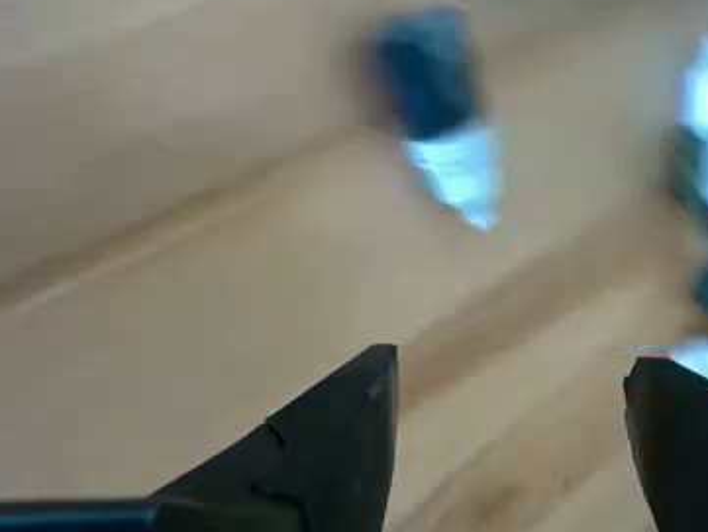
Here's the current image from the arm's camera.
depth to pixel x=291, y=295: 15 centimetres
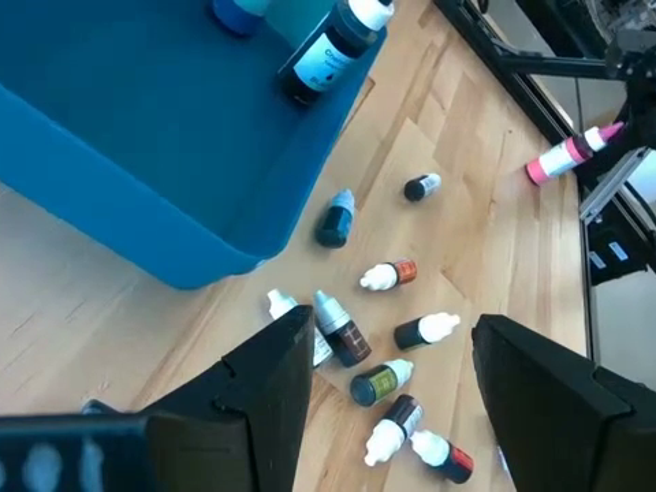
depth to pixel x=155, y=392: 21 centimetres
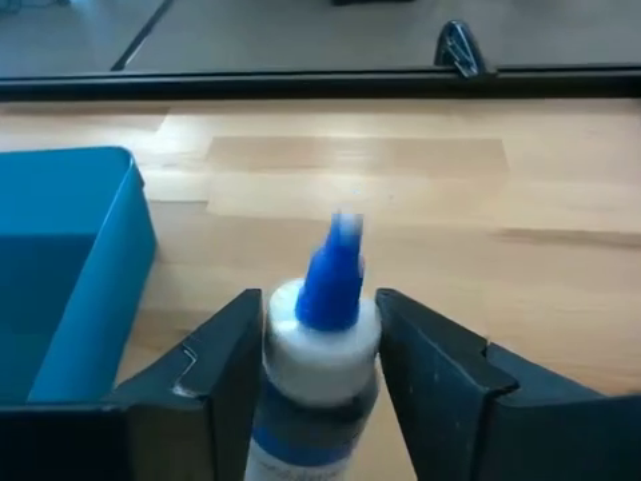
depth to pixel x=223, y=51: 207 centimetres
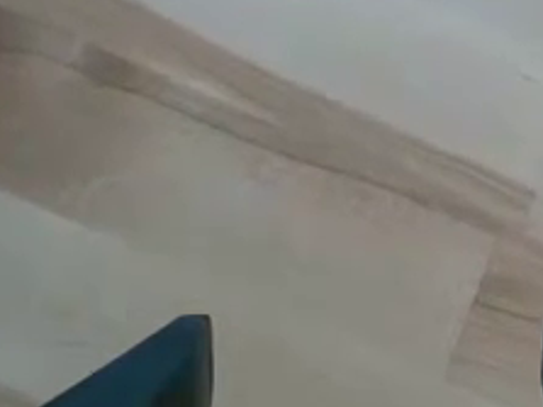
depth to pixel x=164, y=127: 21 centimetres
